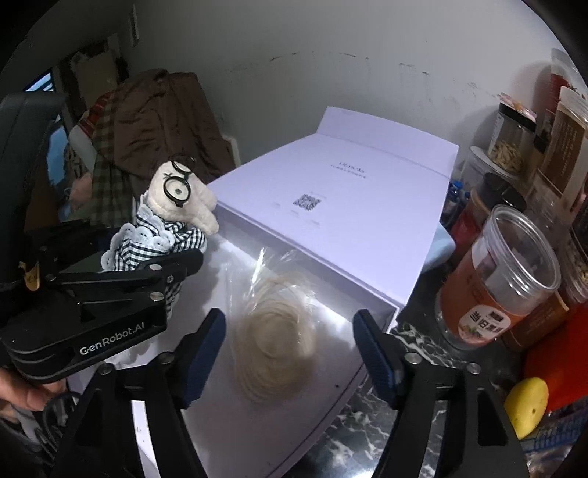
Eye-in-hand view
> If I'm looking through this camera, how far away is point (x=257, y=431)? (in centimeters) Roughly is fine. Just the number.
13
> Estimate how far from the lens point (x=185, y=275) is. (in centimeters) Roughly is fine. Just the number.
13
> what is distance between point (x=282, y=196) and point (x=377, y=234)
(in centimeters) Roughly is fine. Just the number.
9
